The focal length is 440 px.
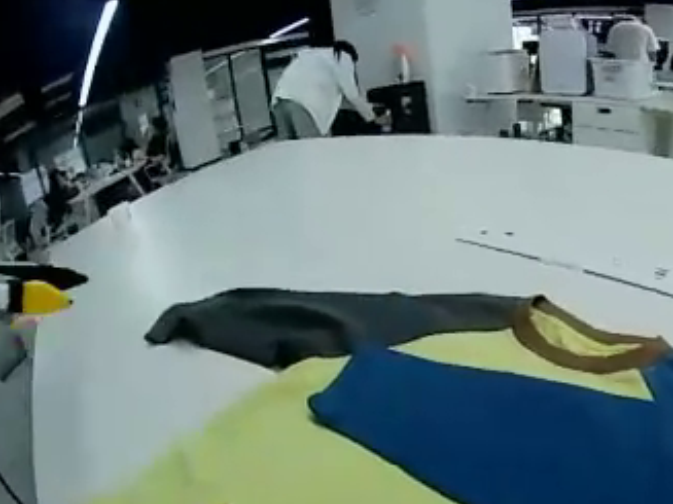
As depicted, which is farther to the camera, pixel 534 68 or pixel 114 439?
pixel 534 68

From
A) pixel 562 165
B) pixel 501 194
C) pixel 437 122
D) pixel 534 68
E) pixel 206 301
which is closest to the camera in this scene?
pixel 206 301

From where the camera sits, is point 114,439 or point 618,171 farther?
point 618,171

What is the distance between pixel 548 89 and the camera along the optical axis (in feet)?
7.171

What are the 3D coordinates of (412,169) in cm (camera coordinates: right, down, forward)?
(15.4, -17.5, 90.1)

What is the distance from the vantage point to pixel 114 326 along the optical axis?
59.6 cm

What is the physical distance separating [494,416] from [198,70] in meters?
6.361

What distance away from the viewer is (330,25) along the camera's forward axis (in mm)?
3422

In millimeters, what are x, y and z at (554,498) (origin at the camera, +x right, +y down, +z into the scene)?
(111, 134, 184)

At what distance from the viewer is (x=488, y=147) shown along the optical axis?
983 millimetres

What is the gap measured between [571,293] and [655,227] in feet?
0.689

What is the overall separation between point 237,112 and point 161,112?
1.099 m

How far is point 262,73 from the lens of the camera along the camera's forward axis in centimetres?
578.5

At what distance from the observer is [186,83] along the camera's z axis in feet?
18.201

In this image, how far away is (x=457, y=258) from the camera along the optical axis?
494mm

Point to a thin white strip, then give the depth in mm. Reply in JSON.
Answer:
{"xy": [579, 260], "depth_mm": 422}

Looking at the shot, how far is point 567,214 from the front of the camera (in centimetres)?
53.7

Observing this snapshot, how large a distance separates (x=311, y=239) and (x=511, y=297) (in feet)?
1.137
